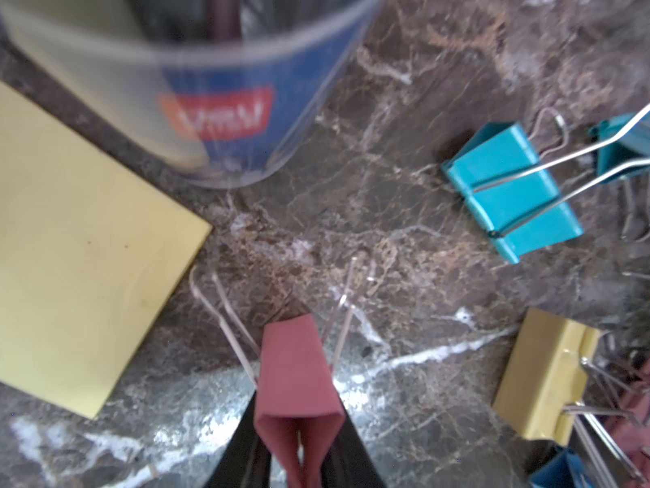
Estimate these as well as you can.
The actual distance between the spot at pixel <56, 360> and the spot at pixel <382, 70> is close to 15.2 cm.
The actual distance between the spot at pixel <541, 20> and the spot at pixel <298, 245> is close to 13.8 cm.
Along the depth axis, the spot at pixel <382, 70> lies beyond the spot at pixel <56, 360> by 2.9 cm.
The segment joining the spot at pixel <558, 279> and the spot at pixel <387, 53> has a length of 12.9 cm.
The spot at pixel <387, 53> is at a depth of 11.0 cm.
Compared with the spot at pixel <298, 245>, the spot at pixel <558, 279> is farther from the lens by 3.9 cm.
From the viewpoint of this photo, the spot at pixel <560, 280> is 14.7 cm away.
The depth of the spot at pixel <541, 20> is 12.7 cm.
